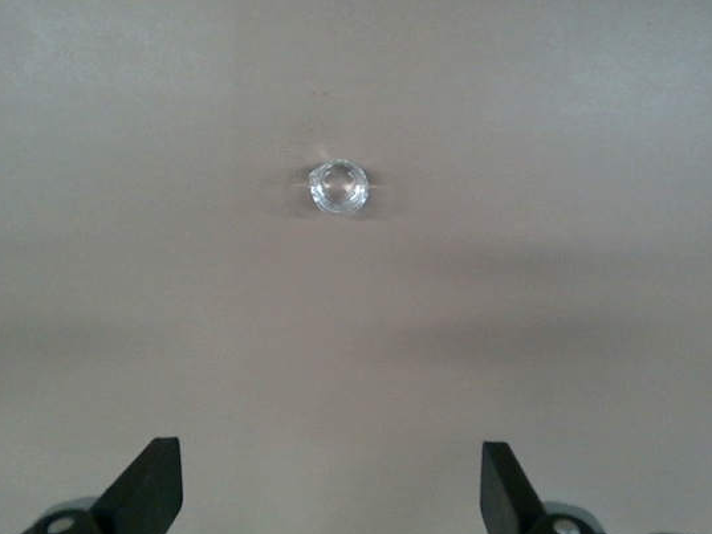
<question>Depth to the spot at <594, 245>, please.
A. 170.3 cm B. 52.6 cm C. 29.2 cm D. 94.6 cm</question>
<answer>B</answer>
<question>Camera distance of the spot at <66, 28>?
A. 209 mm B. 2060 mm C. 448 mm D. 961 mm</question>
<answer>C</answer>
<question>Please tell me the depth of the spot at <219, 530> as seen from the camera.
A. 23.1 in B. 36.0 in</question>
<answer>A</answer>
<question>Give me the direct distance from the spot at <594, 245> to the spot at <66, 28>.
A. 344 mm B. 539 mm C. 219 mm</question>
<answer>B</answer>
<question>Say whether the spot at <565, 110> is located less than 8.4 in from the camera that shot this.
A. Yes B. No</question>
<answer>B</answer>
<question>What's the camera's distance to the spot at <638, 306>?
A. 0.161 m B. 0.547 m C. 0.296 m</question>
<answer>B</answer>
